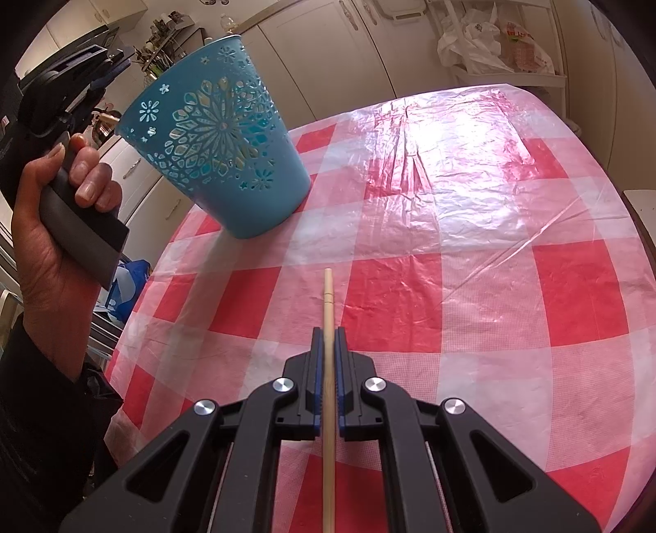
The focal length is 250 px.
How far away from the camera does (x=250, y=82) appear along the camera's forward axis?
138 mm

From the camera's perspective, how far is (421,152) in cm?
18.9

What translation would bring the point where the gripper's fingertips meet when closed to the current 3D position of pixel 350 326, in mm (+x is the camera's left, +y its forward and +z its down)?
(-10, 5, -8)

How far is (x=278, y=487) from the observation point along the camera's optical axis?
0.093m

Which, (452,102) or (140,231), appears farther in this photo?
(140,231)

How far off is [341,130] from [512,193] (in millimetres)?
223

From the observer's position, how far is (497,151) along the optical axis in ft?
0.498

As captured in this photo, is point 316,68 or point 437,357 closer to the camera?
point 437,357

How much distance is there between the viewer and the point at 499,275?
0.109 m

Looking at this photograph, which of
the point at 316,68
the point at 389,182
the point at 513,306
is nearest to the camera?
the point at 513,306

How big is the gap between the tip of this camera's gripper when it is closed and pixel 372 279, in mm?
44

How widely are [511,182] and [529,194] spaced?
0.055 ft

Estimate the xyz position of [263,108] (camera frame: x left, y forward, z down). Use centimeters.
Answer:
(5.0, 15.7, -12.6)

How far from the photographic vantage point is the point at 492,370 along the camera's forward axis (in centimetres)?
8.8

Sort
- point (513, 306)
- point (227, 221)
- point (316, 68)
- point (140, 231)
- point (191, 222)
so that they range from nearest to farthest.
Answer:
point (513, 306) < point (227, 221) < point (191, 222) < point (316, 68) < point (140, 231)

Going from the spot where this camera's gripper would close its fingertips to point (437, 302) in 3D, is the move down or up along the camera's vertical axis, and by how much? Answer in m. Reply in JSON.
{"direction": "up", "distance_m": 0.022}

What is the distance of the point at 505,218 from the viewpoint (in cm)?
12.3

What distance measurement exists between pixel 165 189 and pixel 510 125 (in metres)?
1.423

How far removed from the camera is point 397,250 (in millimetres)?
148

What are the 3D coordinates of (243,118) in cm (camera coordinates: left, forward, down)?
(6.1, 14.5, -11.0)

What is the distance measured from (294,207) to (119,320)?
69.9 centimetres

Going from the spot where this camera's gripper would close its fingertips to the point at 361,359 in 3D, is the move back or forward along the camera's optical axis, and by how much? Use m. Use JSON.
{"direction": "back", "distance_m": 0.032}

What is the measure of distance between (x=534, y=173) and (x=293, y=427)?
0.206 metres

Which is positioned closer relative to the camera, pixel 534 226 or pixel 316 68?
pixel 534 226

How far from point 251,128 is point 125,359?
283 millimetres

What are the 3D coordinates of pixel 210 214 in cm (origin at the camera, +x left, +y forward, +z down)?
(10.8, 20.6, -5.4)

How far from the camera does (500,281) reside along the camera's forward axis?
10.7 centimetres
